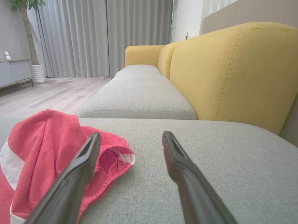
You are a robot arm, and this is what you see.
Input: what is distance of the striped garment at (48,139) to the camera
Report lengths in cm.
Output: approximately 20.4cm
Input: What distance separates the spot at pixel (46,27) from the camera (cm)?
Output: approximately 327.5cm
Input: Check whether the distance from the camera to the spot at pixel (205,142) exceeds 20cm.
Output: yes
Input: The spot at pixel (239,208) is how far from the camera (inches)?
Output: approximately 8.4in
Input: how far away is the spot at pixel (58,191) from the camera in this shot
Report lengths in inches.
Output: approximately 2.4in
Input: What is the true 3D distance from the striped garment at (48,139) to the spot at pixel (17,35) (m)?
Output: approximately 3.709m
